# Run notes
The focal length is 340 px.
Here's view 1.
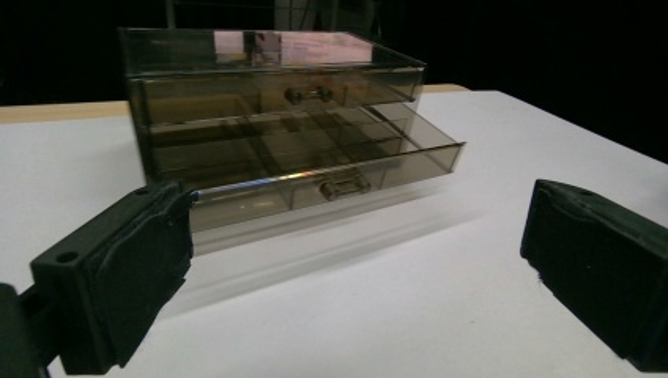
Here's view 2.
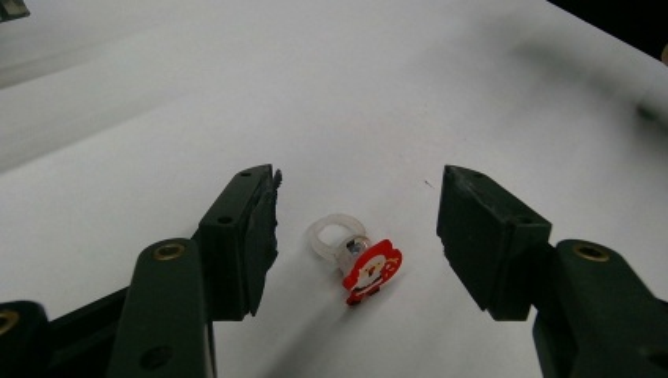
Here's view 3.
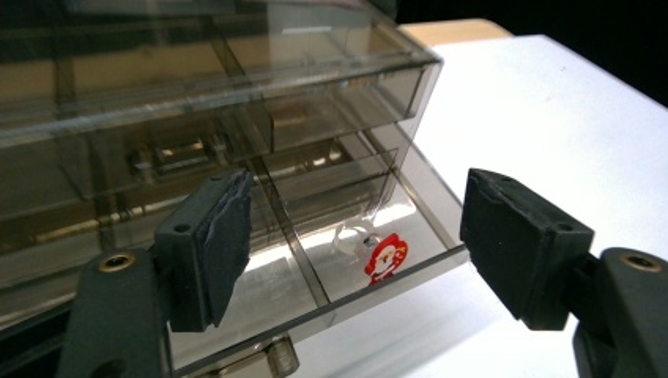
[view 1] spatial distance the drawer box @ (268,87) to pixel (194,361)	17 cm
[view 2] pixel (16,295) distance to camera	10 cm
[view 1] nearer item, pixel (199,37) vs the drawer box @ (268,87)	the drawer box @ (268,87)
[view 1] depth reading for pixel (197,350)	18 cm
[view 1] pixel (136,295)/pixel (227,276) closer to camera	pixel (136,295)
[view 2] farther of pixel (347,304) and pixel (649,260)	pixel (649,260)
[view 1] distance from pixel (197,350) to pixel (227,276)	5 cm
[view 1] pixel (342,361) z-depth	18 cm
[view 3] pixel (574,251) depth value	7 cm
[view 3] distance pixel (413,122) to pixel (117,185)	13 cm
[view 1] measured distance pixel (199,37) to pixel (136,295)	30 cm
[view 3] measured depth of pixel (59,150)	10 cm
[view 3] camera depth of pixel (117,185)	12 cm
